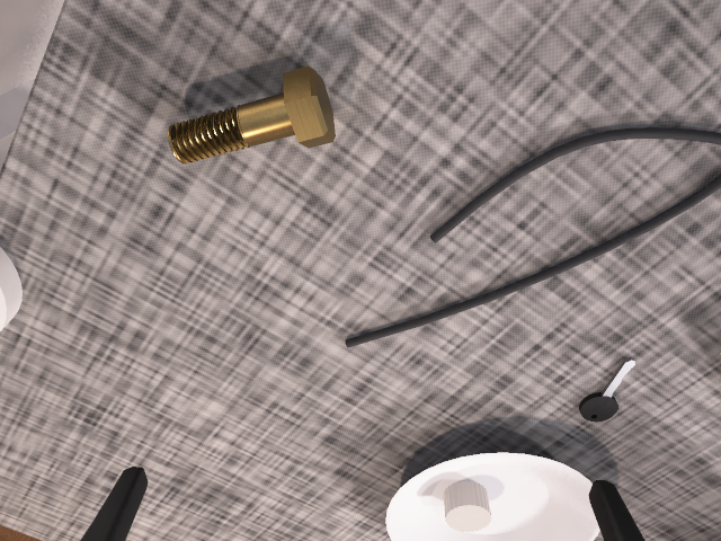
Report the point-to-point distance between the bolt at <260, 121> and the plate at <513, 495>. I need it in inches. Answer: approx. 13.2 inches
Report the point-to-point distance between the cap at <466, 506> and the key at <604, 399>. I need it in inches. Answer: approx. 4.9 inches
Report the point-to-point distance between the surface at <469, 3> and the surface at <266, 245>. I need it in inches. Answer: approx. 6.3 inches
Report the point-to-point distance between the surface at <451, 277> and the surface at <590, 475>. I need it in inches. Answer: approx. 8.3 inches
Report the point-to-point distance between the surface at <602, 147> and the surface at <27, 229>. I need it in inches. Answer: approx. 12.3 inches
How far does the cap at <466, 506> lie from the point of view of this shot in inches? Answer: approx. 15.8 inches
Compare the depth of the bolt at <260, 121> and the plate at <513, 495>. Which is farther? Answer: the plate
